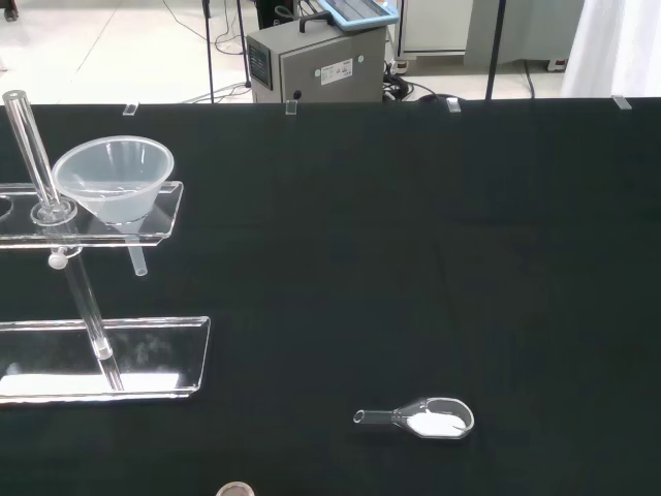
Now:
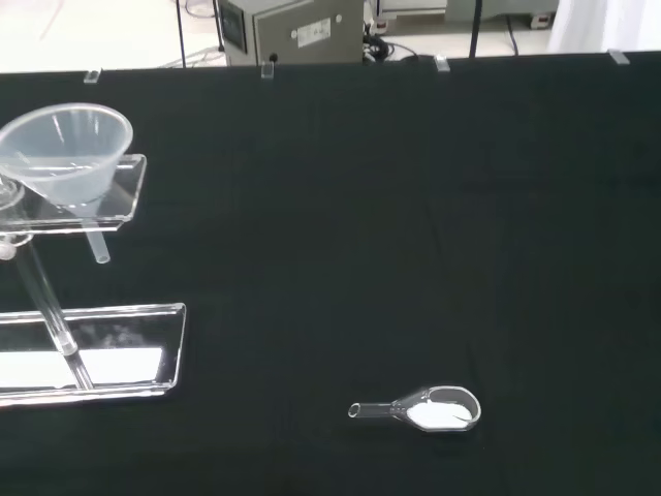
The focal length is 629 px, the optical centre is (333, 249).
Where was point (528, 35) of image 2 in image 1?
[545, 78]
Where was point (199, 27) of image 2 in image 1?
[228, 63]
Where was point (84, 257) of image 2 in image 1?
[123, 272]
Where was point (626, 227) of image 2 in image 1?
[619, 261]
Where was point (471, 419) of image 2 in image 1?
[465, 427]
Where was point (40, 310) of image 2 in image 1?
[83, 317]
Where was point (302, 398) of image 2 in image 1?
[312, 404]
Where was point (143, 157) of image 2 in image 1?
[180, 184]
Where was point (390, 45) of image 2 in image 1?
[410, 85]
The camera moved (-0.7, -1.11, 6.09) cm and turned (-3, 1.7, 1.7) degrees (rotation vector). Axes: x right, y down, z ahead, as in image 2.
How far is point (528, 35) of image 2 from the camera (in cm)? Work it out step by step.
In image 1: (545, 78)
Lens distortion: small
Corrected for the turn = (545, 78) rotated by (3, -1.7, -1.7) degrees = (522, 38)
Shift in x = 522 − 528 = -6 px, too small to triangulate
Estimated depth ≈ 239.0 cm
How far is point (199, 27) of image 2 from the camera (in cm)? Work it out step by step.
In image 1: (228, 63)
Lens distortion: small
Corrected for the turn = (228, 63) rotated by (3, -1.7, -1.7) degrees = (201, 29)
Shift in x = 201 − 199 = 2 px, too small to triangulate
Estimated depth ≈ 247.2 cm
